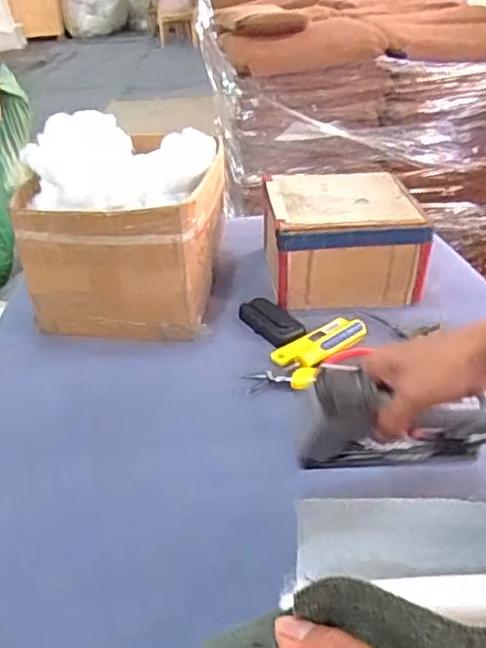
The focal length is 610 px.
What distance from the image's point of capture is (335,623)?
28.1 centimetres

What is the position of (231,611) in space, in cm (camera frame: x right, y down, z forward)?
(-1.0, 23.6, 49.6)

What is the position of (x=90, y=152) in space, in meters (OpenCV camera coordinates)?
(-0.224, -0.250, 0.882)

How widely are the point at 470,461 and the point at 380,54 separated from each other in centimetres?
150.4

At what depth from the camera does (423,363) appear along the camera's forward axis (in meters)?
0.499

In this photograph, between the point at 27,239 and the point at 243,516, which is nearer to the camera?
the point at 243,516

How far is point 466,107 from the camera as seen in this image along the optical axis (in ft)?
6.456

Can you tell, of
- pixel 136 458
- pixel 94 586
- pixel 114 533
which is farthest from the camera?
pixel 136 458

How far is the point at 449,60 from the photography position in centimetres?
188.5

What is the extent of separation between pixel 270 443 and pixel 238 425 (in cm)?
4.9

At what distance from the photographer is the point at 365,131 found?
193.7 centimetres

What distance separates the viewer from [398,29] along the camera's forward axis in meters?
1.918

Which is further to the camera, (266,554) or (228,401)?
(228,401)

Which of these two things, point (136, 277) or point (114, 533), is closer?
point (114, 533)

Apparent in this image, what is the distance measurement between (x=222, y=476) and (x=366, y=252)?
39.9 centimetres

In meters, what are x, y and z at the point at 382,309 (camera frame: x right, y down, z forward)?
(0.200, -0.020, 0.909)

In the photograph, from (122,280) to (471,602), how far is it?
61.1 centimetres

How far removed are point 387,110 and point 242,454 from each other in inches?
60.43

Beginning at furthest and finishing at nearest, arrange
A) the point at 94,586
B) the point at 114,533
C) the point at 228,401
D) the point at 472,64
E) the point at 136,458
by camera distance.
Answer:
the point at 472,64 > the point at 228,401 > the point at 136,458 > the point at 114,533 > the point at 94,586

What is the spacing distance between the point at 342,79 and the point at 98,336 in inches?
51.45

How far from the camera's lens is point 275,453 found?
645 millimetres

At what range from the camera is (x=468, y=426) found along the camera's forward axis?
55.0 cm

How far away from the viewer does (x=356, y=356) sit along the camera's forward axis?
0.790m
